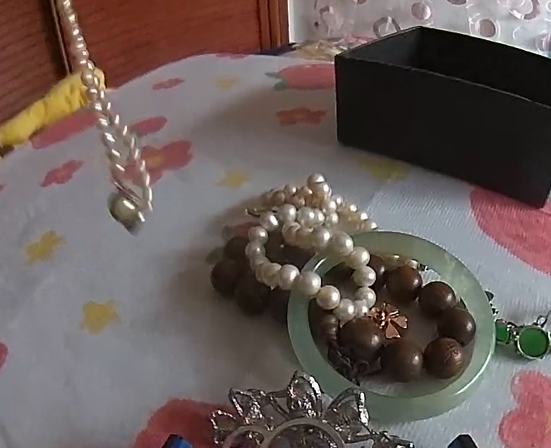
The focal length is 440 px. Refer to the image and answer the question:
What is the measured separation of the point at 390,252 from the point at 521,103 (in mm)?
103

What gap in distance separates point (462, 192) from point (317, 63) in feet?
0.819

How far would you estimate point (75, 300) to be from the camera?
0.179m

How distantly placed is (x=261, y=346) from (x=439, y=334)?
0.062m

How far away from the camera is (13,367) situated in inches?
5.97

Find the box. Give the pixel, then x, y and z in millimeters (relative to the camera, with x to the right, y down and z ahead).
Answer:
[456,105], at (87, -64, 200)

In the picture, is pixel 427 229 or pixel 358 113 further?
pixel 358 113

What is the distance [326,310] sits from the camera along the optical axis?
137 millimetres

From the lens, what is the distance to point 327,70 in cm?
39.3

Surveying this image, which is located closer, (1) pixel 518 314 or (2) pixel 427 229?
(1) pixel 518 314

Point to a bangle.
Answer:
(356, 372)

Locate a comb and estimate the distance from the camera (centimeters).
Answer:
[303, 400], 11.3 centimeters

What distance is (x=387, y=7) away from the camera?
6.425ft

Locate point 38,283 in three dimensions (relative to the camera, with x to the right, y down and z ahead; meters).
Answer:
(-0.118, 0.023, 0.192)

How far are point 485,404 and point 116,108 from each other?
37.8 cm

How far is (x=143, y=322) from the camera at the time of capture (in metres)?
0.163

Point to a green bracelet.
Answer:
(530, 338)

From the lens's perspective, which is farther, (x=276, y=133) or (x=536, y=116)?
(x=276, y=133)

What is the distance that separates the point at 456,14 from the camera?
1787 mm

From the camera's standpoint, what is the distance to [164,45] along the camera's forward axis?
1051mm

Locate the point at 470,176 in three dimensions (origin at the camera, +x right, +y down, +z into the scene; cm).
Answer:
(10.2, -3.0, 21.5)
